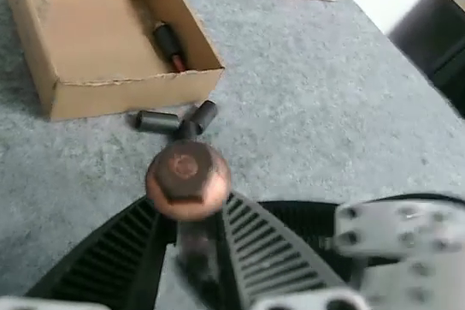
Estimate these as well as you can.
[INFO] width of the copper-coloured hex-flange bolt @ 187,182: 24 millimeters
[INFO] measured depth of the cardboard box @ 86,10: 346 millimeters
